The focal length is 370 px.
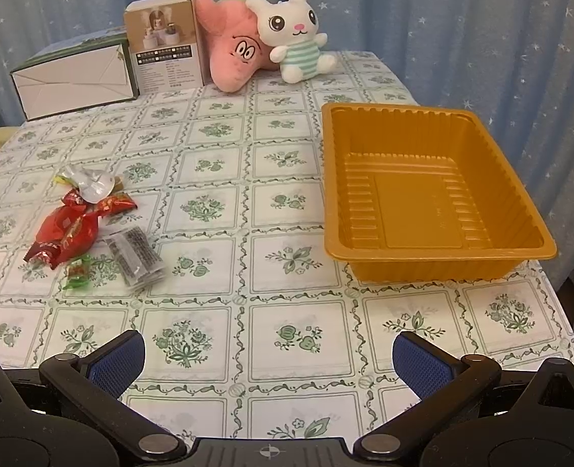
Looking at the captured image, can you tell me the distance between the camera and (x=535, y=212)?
12.76 inches

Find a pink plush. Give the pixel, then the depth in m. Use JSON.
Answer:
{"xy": [234, 45], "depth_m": 0.664}

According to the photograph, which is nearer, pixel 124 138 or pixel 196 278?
pixel 196 278

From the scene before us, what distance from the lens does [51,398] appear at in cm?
7.2

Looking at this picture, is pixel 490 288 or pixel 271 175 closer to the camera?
pixel 490 288

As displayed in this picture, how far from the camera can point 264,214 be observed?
1.429 ft

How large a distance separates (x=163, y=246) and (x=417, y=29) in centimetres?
82.9

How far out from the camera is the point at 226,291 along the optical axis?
0.359m

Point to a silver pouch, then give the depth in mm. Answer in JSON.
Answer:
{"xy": [90, 185], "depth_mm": 462}

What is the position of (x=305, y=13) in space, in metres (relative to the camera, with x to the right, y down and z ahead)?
(0.039, -0.410, 0.628)

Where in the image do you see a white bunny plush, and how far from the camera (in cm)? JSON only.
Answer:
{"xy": [295, 34], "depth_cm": 63.3}

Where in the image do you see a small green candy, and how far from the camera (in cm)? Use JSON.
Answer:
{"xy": [79, 273], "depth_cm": 36.1}

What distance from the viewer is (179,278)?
372 millimetres

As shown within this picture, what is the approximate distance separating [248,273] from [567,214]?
45.98 inches

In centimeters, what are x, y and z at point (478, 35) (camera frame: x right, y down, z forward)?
(48.6, -49.9, 77.8)

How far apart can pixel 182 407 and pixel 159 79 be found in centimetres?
63.8

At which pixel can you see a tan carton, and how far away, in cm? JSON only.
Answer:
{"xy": [166, 42], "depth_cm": 64.2}

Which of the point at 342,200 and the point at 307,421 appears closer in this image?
the point at 307,421

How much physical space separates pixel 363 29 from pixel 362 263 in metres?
0.732

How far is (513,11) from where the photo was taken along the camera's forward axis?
695mm

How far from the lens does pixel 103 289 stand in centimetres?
36.3

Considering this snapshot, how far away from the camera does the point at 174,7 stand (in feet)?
1.957

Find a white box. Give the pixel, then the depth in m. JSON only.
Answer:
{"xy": [73, 82], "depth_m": 0.647}
